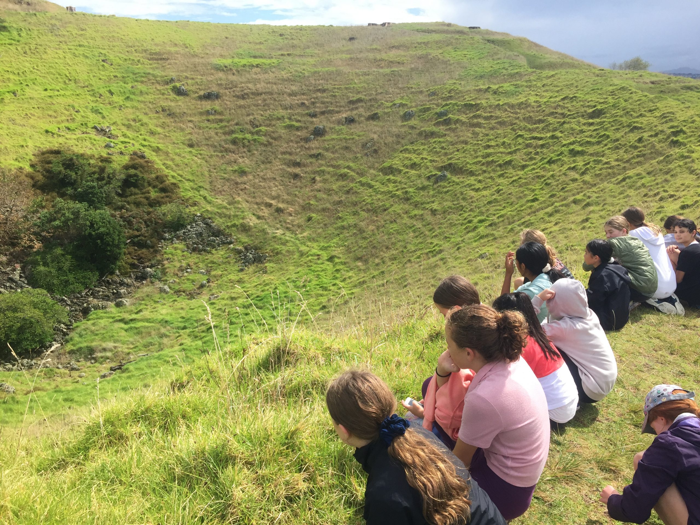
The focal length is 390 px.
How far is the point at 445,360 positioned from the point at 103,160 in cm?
2898

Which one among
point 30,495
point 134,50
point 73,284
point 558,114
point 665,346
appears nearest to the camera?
point 30,495

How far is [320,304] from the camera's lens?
1789cm

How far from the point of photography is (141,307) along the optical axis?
707 inches

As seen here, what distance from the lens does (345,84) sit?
40.3 meters

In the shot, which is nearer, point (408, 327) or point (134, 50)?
point (408, 327)

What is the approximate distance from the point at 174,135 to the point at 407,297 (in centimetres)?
2640

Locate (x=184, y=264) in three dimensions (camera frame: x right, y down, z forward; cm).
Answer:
(-909, 11, 2136)

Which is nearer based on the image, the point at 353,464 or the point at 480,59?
the point at 353,464

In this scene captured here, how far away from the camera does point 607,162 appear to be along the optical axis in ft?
70.5

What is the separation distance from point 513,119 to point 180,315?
26235 millimetres

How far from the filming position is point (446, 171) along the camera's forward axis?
26344 millimetres

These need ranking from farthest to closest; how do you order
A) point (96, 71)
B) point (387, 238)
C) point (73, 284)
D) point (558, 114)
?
1. point (96, 71)
2. point (558, 114)
3. point (387, 238)
4. point (73, 284)

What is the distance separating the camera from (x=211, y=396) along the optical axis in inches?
170

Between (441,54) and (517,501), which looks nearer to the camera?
(517,501)

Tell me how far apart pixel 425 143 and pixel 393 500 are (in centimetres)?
3038

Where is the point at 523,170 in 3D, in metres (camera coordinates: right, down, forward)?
(10.65, -5.65, 23.95)

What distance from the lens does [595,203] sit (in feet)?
61.5

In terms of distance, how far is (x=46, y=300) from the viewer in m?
15.3

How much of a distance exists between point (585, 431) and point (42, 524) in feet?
14.6

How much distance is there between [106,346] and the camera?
14.9 m

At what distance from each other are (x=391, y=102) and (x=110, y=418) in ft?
120

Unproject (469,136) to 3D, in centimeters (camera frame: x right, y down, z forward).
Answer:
(887, -932, 2891)
